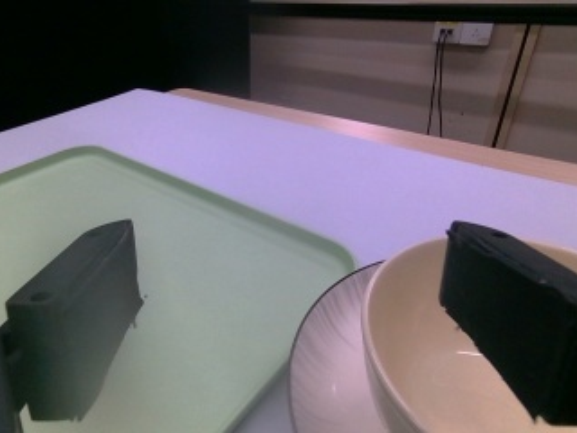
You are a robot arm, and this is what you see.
Depth ordering question: the point at (568, 356) in front of the point at (375, 157) relative to the camera? -> yep
Depth of the point at (321, 76) from the viewer (inches)? Answer in a sentence. -> I'd estimate 67.3 inches.
Going by depth from the camera, is the point at (101, 110) the nearer one relative to the point at (563, 327)? -> nope
Distance from camera to the point at (467, 145): does it exceed 36 inches? -> nope
Please give distance of the point at (563, 327) from the point at (321, 76). (in inches) Tell me briefly. -> roughly 69.1 inches
What is the distance between the camera and the point at (44, 361) (inches)? Tell me briefly. -> About 2.4 inches.
Calculate the distance from the point at (467, 145) to the point at (375, 157). (in inches) Tell me briefly. -> Roughly 6.3 inches.
